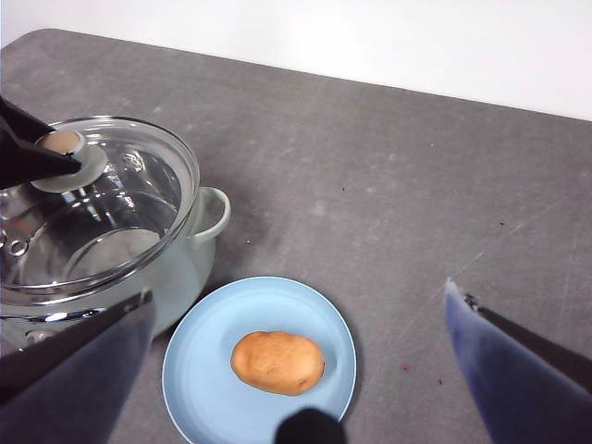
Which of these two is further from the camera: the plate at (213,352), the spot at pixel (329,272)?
spot at pixel (329,272)
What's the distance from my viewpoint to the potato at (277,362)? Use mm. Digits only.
404
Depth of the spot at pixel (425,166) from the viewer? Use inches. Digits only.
25.7
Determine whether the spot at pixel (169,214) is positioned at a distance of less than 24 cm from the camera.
no
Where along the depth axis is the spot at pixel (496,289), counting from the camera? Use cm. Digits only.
51.4
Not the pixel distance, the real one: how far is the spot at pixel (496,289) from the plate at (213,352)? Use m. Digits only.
0.346
